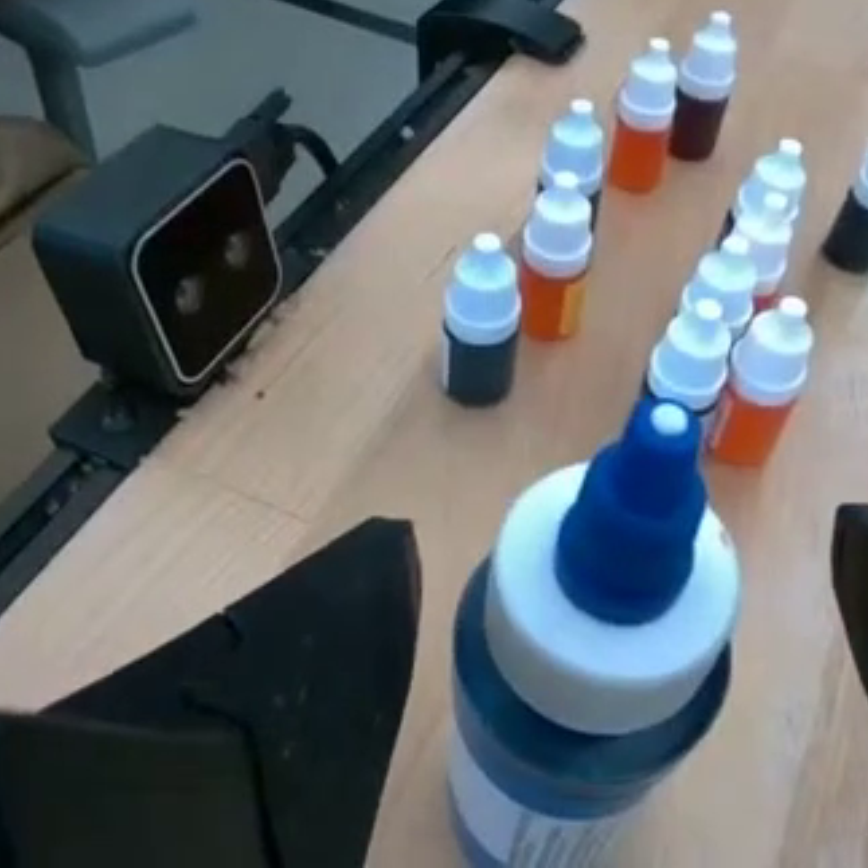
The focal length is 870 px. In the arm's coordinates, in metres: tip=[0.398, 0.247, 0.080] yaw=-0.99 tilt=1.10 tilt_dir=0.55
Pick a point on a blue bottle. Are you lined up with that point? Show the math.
Blue bottle: at (592, 640)
Spot straight below the gripper: (573, 771)
Error right in the image ≈ -0.007 m (measured parallel to the ground, though from here the point appears right of the landing spot)
Error up in the image ≈ -0.019 m (measured parallel to the ground, though from here the point appears above the landing spot)
Image right, in the arm's axes = (cos(yaw), sin(yaw)) = (cos(-0.99), sin(-0.99)) = (0.549, -0.836)
Image up, in the arm's axes = (-sin(yaw), cos(yaw)) = (0.836, 0.549)
Move = error right · image right + error up · image up = -0.007 · (0.549, -0.836) + (-0.019) · (0.836, 0.549) = (-0.020, -0.005) m
New position = tip + move = (0.398, 0.247) + (-0.020, -0.005) = (0.378, 0.242) m
Length of the move = √((-0.020)² + (-0.005)²) = 0.021 m
Lined up (within 0.02 m)? 0.021 ≥ 0.02, so no
